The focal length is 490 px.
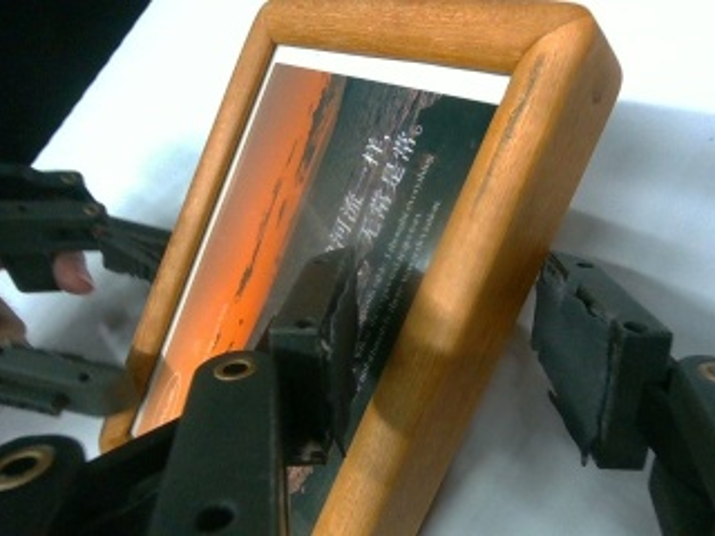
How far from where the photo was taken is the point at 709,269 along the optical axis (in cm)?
10.7

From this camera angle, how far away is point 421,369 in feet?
0.271

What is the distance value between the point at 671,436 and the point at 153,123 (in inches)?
13.75

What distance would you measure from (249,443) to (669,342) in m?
0.057

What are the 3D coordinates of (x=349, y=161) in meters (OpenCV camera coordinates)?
(-0.002, -0.025, 0.114)

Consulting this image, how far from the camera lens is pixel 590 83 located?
0.077 m

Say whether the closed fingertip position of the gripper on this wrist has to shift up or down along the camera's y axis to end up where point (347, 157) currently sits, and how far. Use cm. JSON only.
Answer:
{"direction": "up", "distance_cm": 3.2}

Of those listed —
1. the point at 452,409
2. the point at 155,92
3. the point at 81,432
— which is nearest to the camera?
the point at 452,409

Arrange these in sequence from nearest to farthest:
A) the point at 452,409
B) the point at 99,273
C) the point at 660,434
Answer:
the point at 660,434, the point at 452,409, the point at 99,273

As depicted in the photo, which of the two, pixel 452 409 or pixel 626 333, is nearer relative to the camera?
pixel 626 333

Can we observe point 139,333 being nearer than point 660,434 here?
No

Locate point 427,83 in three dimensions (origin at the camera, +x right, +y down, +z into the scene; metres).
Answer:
(0.014, -0.037, 0.096)

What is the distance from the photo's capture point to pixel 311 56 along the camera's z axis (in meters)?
0.137

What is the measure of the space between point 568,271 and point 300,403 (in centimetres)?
5.1

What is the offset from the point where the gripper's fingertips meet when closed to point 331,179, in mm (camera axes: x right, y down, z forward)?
(-25, -28, 8)

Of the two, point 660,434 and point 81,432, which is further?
point 81,432

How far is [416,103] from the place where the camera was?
9.7 centimetres

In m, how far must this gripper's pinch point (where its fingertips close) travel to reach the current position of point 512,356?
0.034

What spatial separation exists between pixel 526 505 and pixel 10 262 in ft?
0.710

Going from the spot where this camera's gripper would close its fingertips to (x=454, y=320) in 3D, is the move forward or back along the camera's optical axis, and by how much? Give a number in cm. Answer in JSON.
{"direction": "back", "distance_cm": 3.1}

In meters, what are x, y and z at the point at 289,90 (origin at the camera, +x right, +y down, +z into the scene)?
(-0.020, -0.052, 0.144)

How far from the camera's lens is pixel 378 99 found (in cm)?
10.7

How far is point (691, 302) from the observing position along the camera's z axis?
10.7 centimetres

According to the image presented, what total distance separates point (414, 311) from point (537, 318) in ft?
0.089

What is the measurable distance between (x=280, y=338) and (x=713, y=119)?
12.6 centimetres

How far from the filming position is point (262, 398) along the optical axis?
0.209 ft

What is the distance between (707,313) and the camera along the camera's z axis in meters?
0.104
